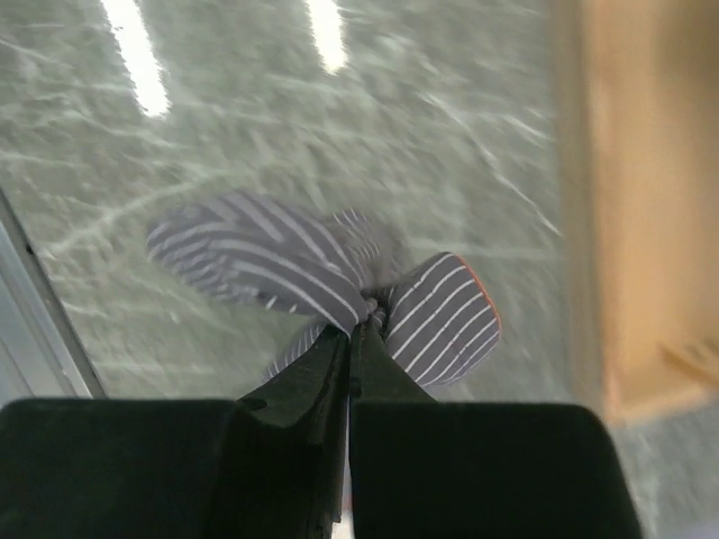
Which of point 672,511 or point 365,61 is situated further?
point 672,511

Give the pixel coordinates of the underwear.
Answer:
(282, 258)

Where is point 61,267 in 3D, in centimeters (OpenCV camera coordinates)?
(-22.6, 0.0, 32.1)

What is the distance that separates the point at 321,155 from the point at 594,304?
0.808 feet

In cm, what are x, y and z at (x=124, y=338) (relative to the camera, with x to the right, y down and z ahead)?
(-19.2, 5.6, 34.4)

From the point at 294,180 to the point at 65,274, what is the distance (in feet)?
0.601

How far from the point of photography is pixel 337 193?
13.32 inches

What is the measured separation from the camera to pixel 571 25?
0.977 feet

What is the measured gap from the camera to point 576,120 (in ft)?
1.042

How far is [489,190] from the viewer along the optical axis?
0.357 m

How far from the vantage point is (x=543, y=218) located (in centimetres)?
37.2

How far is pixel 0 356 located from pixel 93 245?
11.6cm

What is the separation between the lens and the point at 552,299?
1.300ft

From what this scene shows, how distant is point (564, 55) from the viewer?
314 millimetres

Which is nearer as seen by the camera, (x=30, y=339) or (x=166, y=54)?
(x=166, y=54)

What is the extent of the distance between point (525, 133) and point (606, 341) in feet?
0.592

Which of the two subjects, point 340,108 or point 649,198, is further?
point 649,198

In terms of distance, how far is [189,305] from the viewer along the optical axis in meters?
0.345
